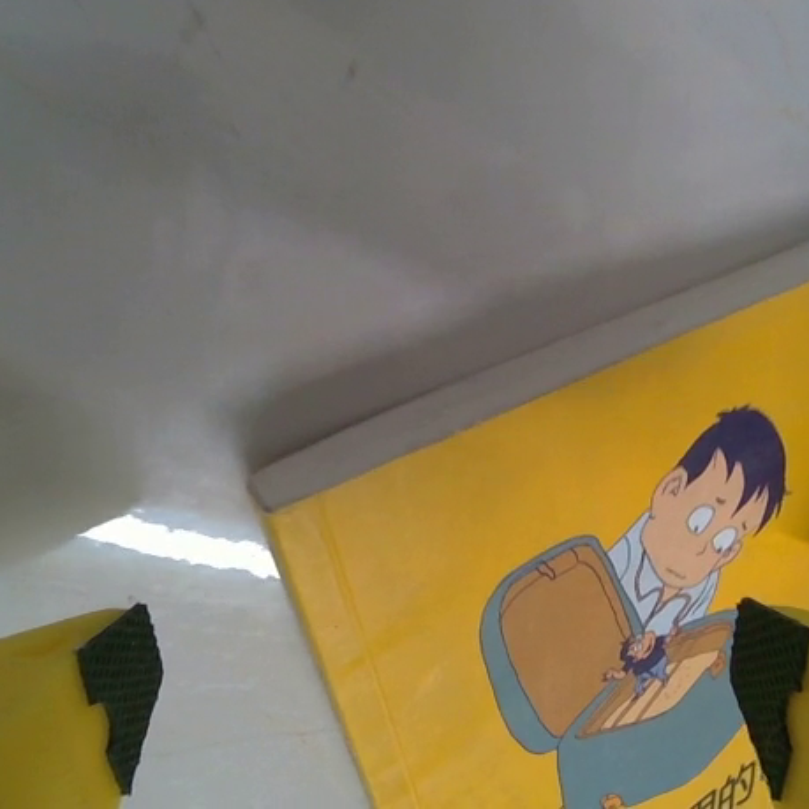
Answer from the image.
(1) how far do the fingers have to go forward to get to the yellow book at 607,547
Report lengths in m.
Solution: 0.043 m
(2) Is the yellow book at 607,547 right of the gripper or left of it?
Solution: right
